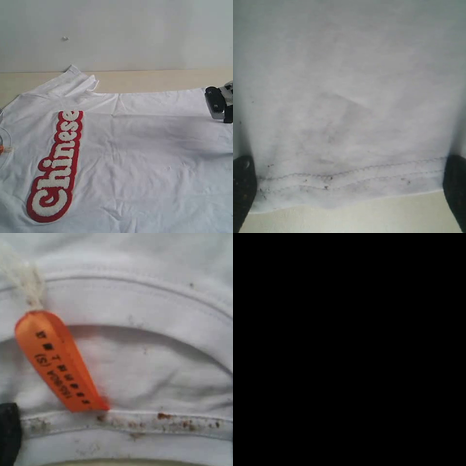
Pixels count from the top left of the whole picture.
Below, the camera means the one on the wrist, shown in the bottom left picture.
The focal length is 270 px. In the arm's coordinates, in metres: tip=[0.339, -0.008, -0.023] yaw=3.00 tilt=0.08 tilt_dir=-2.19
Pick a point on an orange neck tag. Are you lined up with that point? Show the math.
Orange neck tag: at (58, 362)
Spot straight below the gripper: (130, 423)
Gap right in the picture ~ -0.027 m
Gap up in the picture ~ 0.032 m
Picture right, in the arm's axes = (cos(yaw), sin(yaw)) = (cos(3.00), sin(3.00)) = (-0.990, 0.141)
Picture up, in the arm's axes = (-sin(yaw), cos(yaw)) = (-0.141, -0.990)
Move = gap right * picture right + gap up * picture up = -0.027 * (-0.990, 0.141) + 0.032 * (-0.141, -0.990) = (0.022, -0.035) m
Goal = tip + move = (0.339, -0.008) + (0.022, -0.035) = (0.361, -0.043) m
Length of the move = sqrt(0.022**2 + (-0.035)**2) = 0.041 m
Lined up (within 0.02 m)? 0.041 >= 0.02, so no
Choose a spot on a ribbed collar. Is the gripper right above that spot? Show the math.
Ribbed collar: at (172, 301)
Spot straight below the gripper: (130, 423)
Gap right in the picture ~ 0.016 m
Gap up in the picture ~ 0.053 m
Picture right, in the arm's axes = (cos(yaw), sin(yaw)) = (cos(3.00), sin(3.00)) = (-0.990, 0.141)
Picture up, in the arm's axes = (-sin(yaw), cos(yaw)) = (-0.141, -0.990)
Move = gap right * picture right + gap up * picture up = 0.016 * (-0.990, 0.141) + 0.053 * (-0.141, -0.990) = (-0.023, -0.050) m
Goal = tip + move = (0.339, -0.008) + (-0.023, -0.050) = (0.316, -0.058) m
Length of the move = sqrt((-0.023)**2 + (-0.050)**2) = 0.055 m
Lined up (within 0.02 m)? 0.055 >= 0.02, so no
